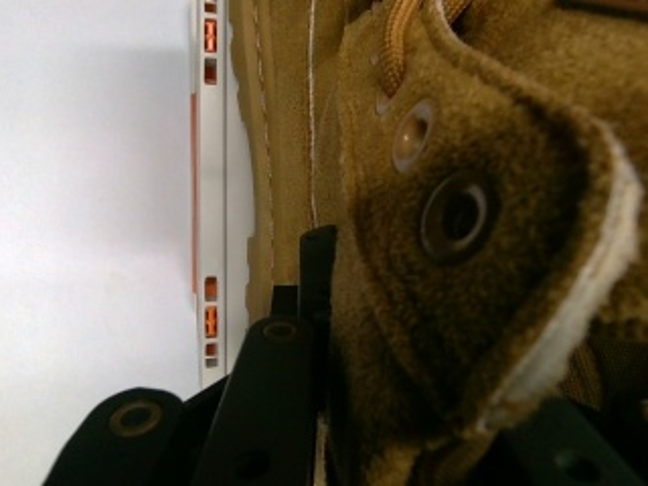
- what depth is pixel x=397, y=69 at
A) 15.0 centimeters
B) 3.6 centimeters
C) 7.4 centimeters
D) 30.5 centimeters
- C
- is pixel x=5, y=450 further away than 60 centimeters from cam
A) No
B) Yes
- A
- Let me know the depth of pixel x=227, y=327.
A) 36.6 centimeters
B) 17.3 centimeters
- B
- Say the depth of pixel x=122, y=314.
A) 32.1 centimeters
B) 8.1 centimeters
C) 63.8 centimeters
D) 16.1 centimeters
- A
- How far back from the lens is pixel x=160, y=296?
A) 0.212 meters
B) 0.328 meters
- B
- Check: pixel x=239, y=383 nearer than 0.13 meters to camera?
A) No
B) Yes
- B
